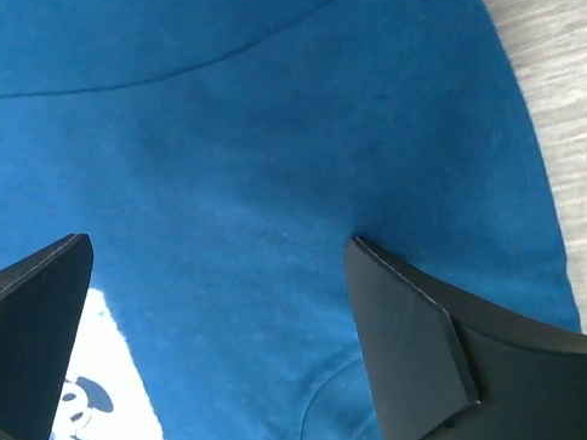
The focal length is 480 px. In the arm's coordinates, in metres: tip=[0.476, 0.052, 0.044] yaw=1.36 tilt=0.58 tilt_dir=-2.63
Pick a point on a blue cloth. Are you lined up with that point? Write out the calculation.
Blue cloth: pixel (223, 86)
Spot straight below the gripper: (240, 211)
Error right in the picture ≈ -0.006 m
Error up in the picture ≈ 0.045 m
Picture right, in the arm's axes = (cos(yaw), sin(yaw)) = (cos(1.36), sin(1.36)) = (0.209, 0.978)
Picture up, in the arm's axes = (-sin(yaw), cos(yaw)) = (-0.978, 0.209)
Move = error right × picture right + error up × picture up = -0.006 × (0.209, 0.978) + 0.045 × (-0.978, 0.209) = (-0.045, 0.004) m
New position = tip + move = (0.476, 0.052) + (-0.045, 0.004) = (0.431, 0.056) m
Length of the move = √((-0.045)² + 0.004²) = 0.045 m
Lined up (within 0.02 m)? 0.045 ≥ 0.02, so no
